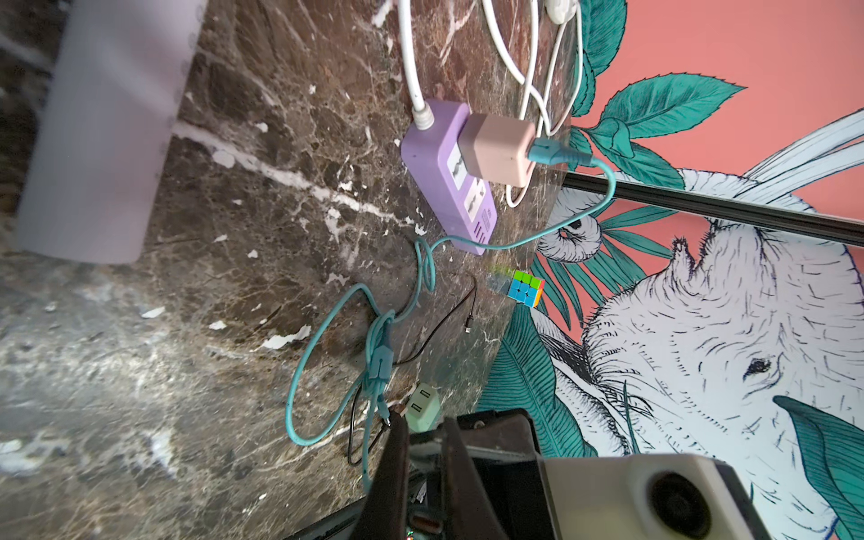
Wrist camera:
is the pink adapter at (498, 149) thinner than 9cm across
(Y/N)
Y.
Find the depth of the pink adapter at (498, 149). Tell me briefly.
Looking through the camera, the pink adapter at (498, 149) is about 19.6cm away.
